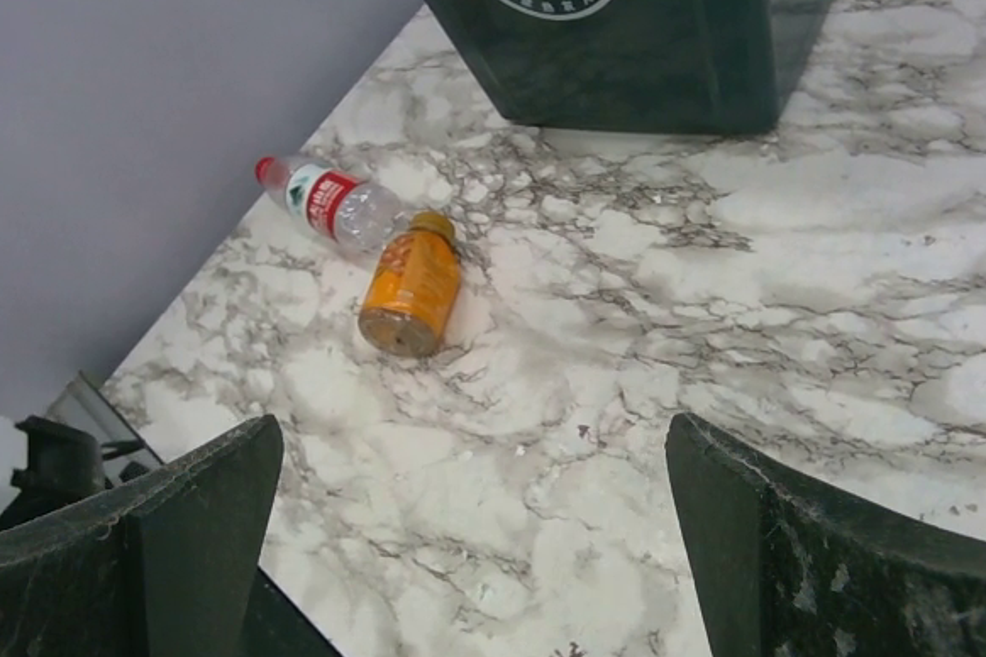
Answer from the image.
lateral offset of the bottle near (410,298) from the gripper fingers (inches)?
left 2.2 in
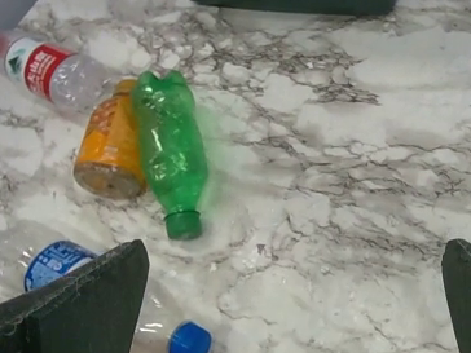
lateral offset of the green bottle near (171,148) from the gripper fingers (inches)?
left 4.6 in
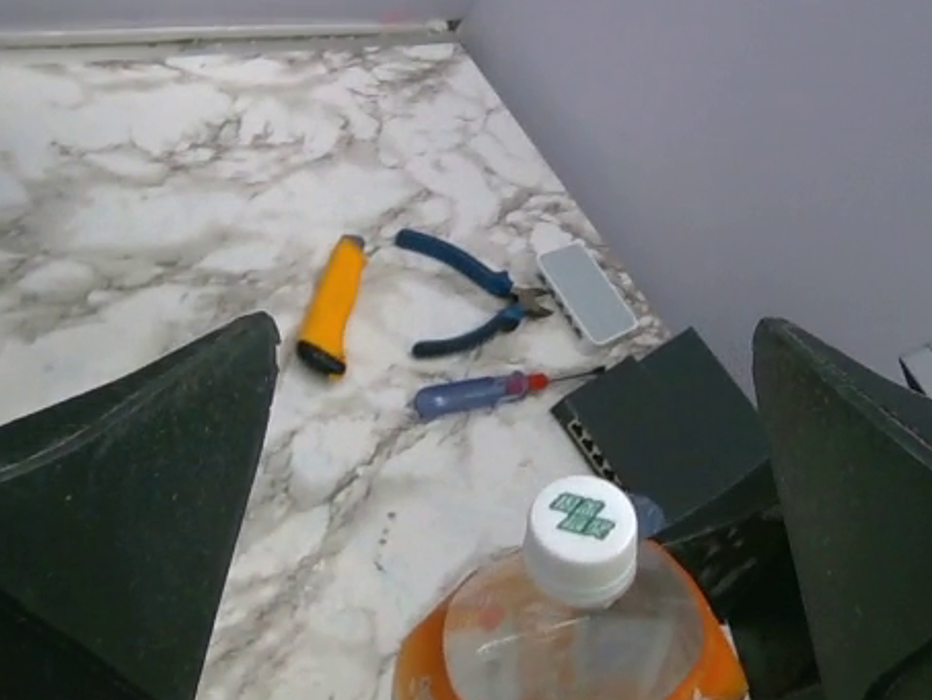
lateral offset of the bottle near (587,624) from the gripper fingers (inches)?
right 0.7 in
